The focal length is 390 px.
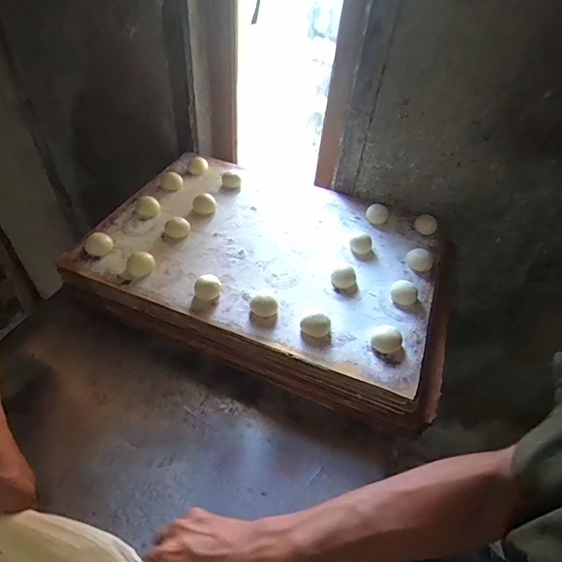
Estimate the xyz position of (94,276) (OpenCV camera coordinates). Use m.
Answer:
(-0.309, -0.007, 0.637)

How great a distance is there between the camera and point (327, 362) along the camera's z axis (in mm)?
544

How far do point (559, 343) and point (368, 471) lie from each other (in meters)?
0.680

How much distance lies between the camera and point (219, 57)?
85.6cm

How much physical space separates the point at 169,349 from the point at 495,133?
73.2cm

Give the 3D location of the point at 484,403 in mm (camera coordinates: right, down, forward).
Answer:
(605, 365, 1145)

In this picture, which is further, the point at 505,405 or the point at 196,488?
the point at 505,405

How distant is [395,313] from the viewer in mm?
617

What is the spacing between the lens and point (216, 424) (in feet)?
1.817

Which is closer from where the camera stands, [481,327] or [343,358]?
[343,358]

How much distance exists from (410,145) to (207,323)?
50.6 centimetres

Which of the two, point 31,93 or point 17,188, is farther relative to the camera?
point 17,188

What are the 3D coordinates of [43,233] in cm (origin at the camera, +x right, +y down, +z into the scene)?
(-88.0, -17.7, 142.4)

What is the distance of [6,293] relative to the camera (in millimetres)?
1633

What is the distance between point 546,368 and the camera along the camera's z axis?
968 millimetres

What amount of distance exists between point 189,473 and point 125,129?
2.978 feet

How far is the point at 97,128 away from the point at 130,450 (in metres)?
0.910

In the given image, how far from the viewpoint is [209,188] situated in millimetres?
855

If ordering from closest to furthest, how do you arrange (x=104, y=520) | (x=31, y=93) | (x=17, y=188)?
1. (x=104, y=520)
2. (x=31, y=93)
3. (x=17, y=188)

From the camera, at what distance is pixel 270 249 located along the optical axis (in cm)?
69.8

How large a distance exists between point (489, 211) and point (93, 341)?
30.70 inches

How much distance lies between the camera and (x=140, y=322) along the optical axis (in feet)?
2.115

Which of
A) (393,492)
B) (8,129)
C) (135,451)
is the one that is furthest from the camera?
(8,129)
